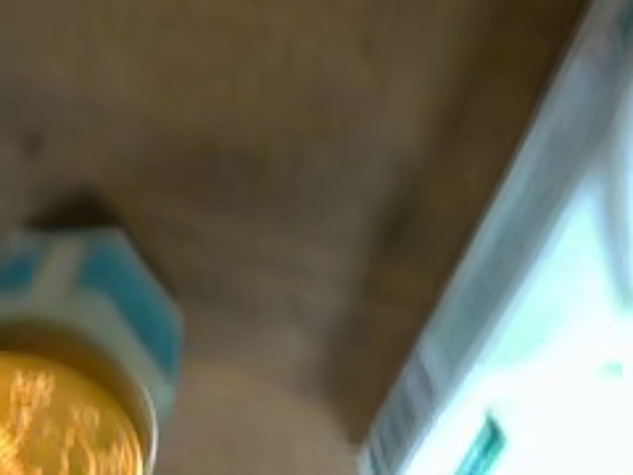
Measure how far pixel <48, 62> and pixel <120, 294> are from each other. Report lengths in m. 0.045
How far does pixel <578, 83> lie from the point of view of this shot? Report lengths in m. 0.149
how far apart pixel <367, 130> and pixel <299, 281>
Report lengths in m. 0.033
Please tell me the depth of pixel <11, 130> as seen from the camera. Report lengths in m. 0.157
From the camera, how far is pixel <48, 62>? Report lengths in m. 0.153
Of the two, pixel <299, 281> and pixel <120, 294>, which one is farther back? pixel <299, 281>
